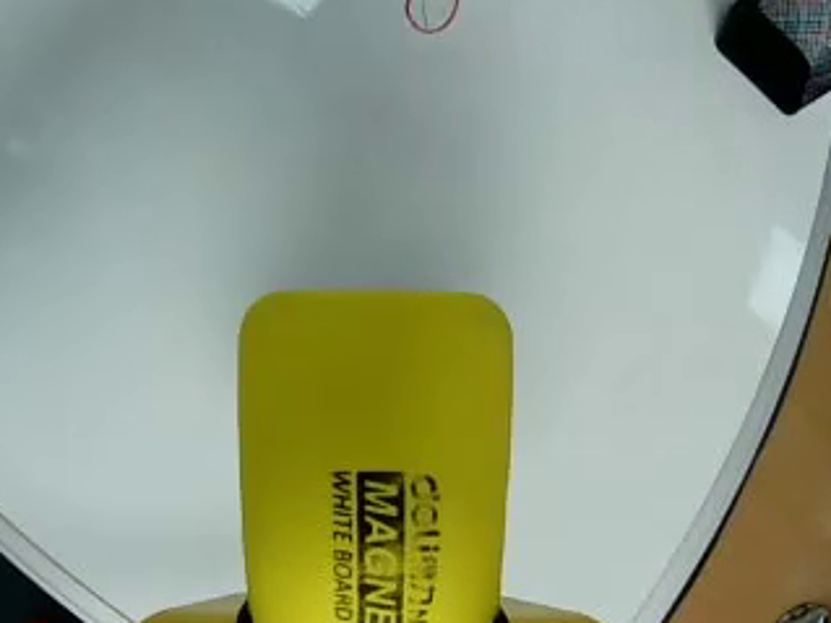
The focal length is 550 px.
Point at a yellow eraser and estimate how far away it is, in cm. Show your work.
Position in the image: (379, 462)
Edges: (243, 544), (504, 544)
Apparent size = 504 − 243 = 261 px
Real size ≈ 4.7 cm
Depth = focal length × real size ÷ apparent size = 550 × 4.7 ÷ 261 = 9.9 cm
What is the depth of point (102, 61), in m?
0.235
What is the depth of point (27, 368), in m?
0.226
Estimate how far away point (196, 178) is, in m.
0.235
